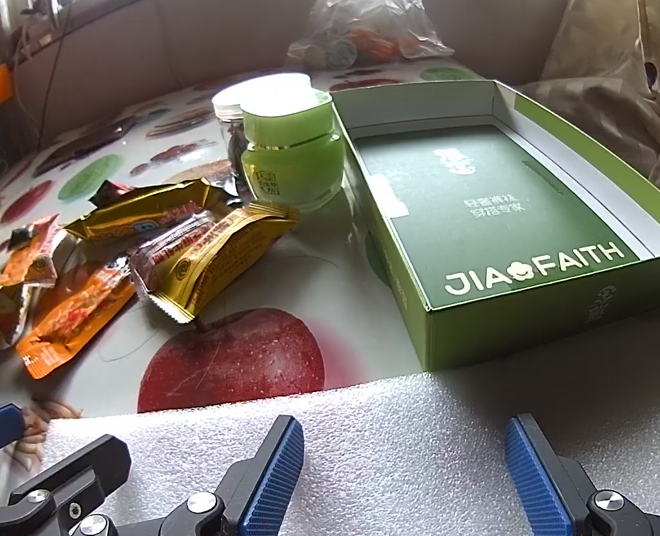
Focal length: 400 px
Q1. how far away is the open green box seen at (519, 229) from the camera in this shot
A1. around 19.1 centimeters

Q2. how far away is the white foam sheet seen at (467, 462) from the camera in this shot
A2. around 10.6 centimeters

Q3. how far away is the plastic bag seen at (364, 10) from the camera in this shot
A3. around 46.9 centimeters

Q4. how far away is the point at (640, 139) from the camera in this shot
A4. around 46.3 centimeters

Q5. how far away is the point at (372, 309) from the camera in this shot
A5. around 16.8 centimeters

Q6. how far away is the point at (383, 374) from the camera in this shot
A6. around 14.3 centimeters

